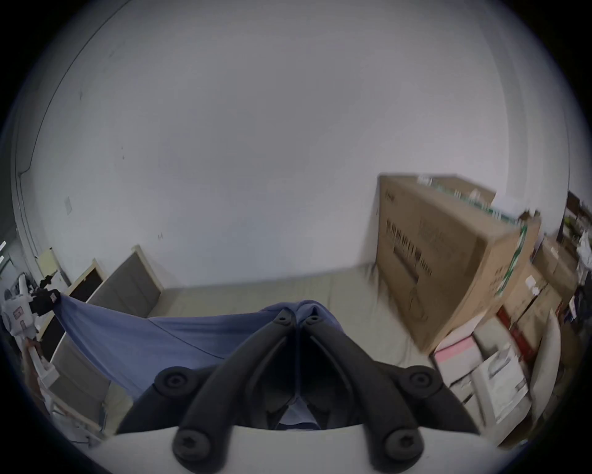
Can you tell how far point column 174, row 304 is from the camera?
87.9 centimeters
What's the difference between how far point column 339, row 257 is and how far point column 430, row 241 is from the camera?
51.1 centimeters
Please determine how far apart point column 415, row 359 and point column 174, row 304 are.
127.5 centimeters
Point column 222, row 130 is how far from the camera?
62.3 centimeters
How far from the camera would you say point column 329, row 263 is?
95.7 centimeters
